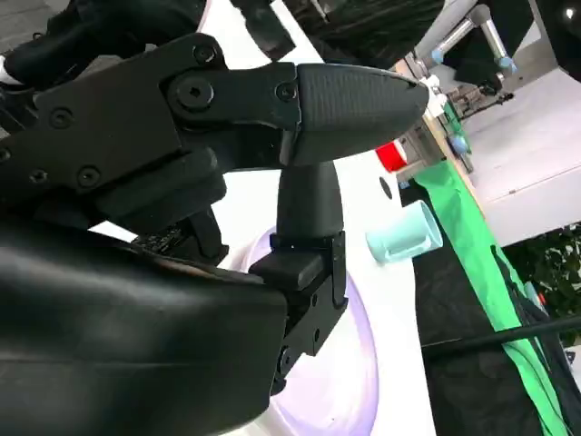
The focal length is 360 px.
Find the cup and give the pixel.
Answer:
[407, 235]

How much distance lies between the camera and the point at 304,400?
273 millimetres

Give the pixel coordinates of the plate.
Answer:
(339,381)

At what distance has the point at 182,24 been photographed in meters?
0.753

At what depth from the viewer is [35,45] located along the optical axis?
765mm
